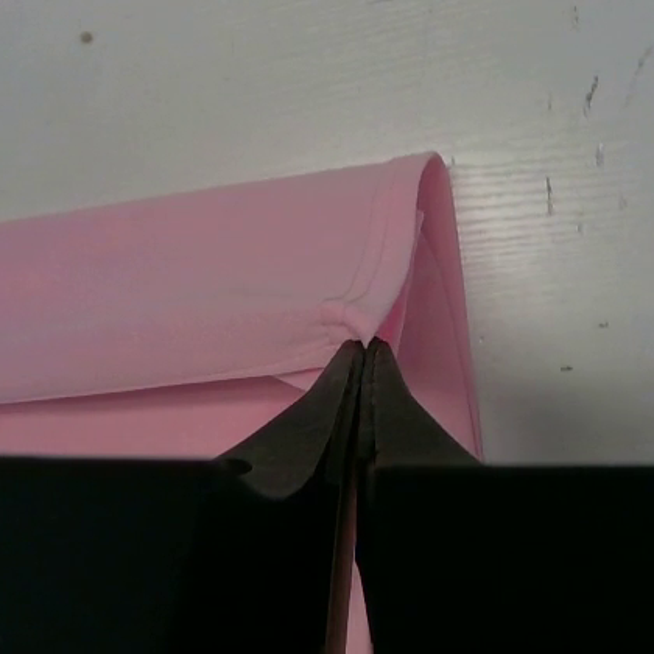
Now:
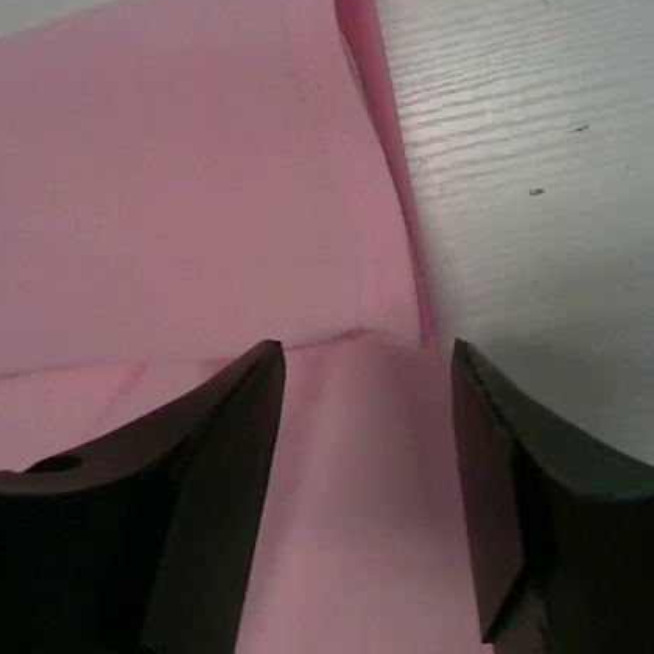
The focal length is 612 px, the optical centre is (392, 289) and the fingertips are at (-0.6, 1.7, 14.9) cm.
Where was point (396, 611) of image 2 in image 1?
out of view
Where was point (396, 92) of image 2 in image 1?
[465, 282]
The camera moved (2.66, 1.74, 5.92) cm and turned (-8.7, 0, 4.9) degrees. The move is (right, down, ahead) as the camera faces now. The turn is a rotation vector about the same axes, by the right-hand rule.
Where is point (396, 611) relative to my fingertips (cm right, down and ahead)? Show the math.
Same point in image 1: out of view, so can't triangulate
Estimated depth ≈ 20.9 cm
Right of the camera = (x - centre x) · depth / focal length = (396 - 392) · 20.9 / 612 = 0.1 cm
Down from the camera = (y - centre y) · depth / focal length = (611 - 289) · 20.9 / 612 = 11.0 cm
Offset = (right, down, depth) - fingertips = (0.1, 11.0, 20.9) - (-0.6, 1.7, 14.9) = (0.7, 9.3, 6.0) cm
Would the fingertips close on that exact spot? no
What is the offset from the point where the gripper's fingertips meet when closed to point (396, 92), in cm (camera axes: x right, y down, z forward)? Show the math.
Same point in image 1: (465, 282)
Lens distortion: small
With the camera's turn undone = (465, 282) rotated by (8.7, 0, -4.9) degrees = (461, 182)
Shift in y = 182 - 92 = 90 px
Pixels from centre = 182 - 289 = -107 px
Depth = (focal length · move down - pixels from centre · move ahead) / shift = (612 · 1.74 - (-107) · 5.92) / 90 = (1064.88 - (-633.44)) / 90 = 1698.32 / 90 = 18.9 cm
Right of the camera = (x - centre x) · depth / focal length = (396 - 392) · 18.9 / 612 = 0.1 cm
Down from the camera = (y - centre y) · depth / focal length = (92 - 289) · 18.9 / 612 = -6.1 cm
Offset = (right, down, depth) - fingertips = (0.1, -6.1, 18.9) - (-0.6, 1.7, 14.9) = (0.7, -7.8, 4.0) cm
Would the fingertips close on that exact spot? no
